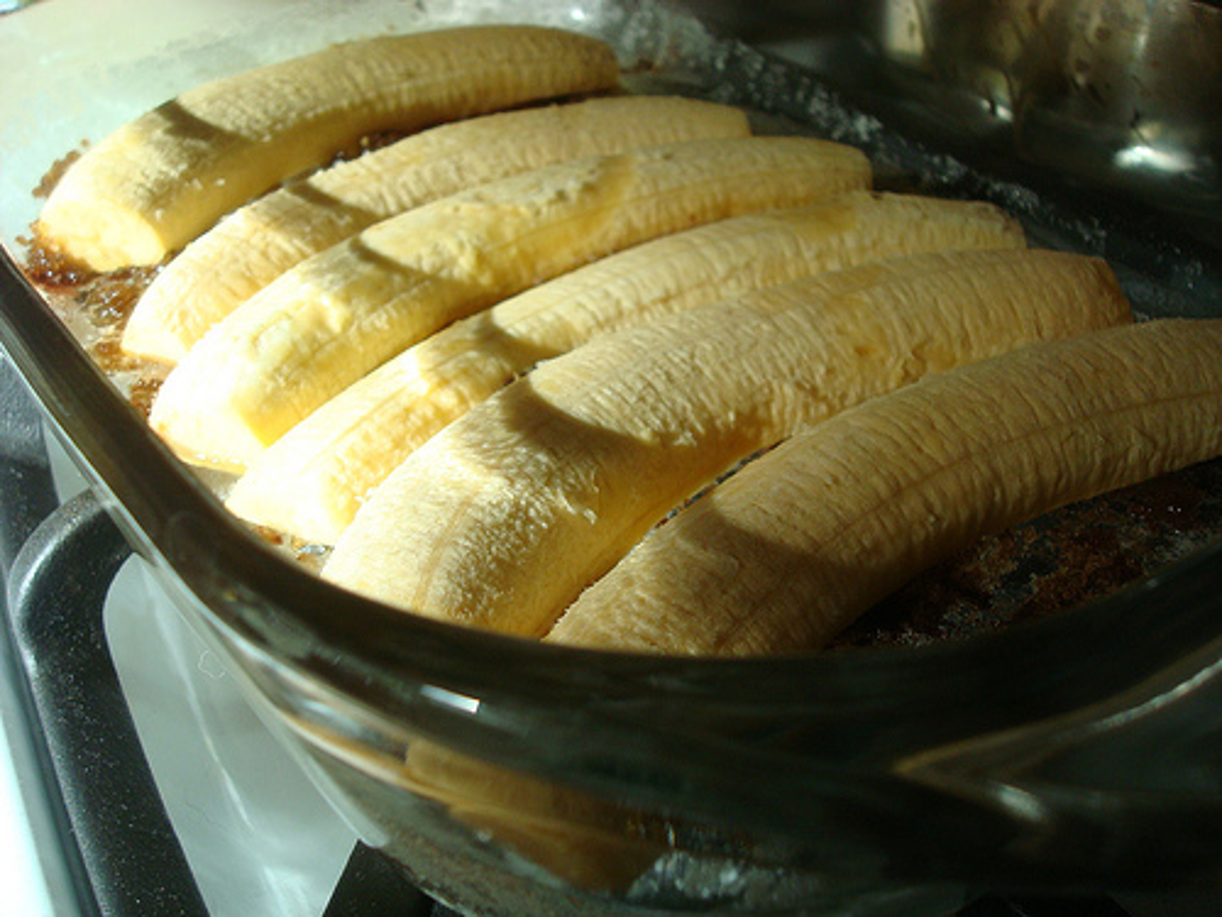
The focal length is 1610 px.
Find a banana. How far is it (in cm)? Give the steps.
Position in the image: (675, 426)
Edge pixels: (323, 573), (1086, 257)
Size in pixels = √((1086 - 323)² + (573 - 257)²) = 826 px
Physical size ≈ 14.0 cm
Depth = focal length · physical size / size in pixels = 1610 · 14.0 / 826 = 27.3 cm
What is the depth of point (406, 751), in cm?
17.1
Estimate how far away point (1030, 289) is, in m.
0.304
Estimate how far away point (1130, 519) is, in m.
0.283
